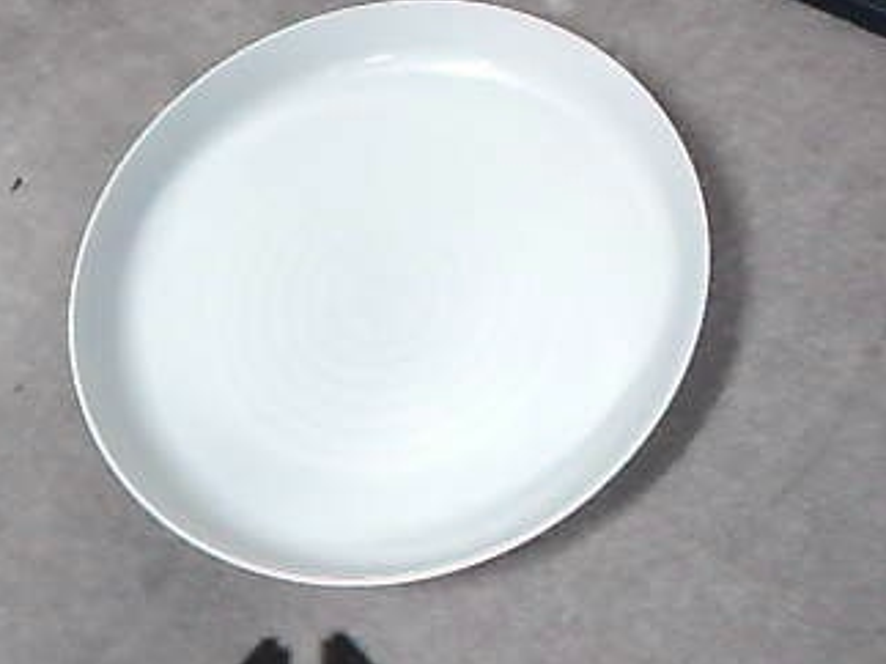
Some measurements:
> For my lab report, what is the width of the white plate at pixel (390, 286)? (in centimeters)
18.4
